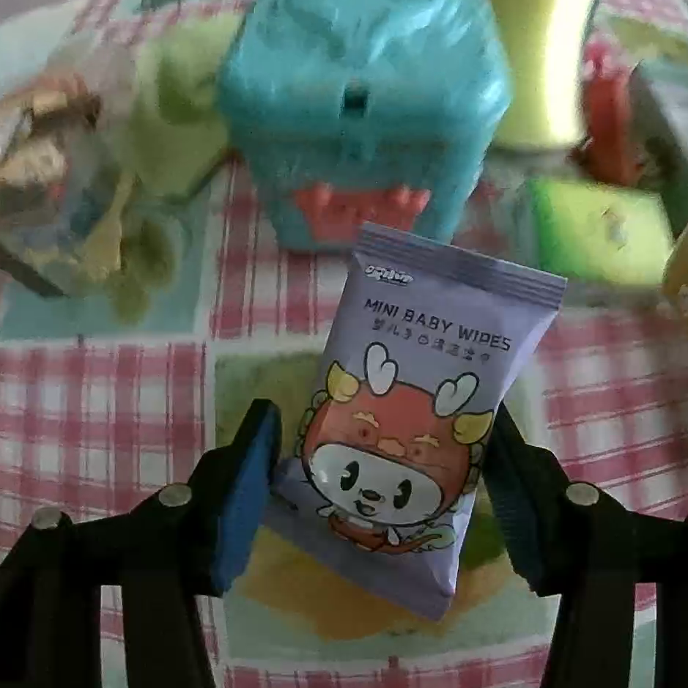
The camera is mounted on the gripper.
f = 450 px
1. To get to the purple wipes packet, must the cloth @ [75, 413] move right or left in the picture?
right
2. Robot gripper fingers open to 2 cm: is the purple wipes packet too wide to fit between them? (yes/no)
Yes.
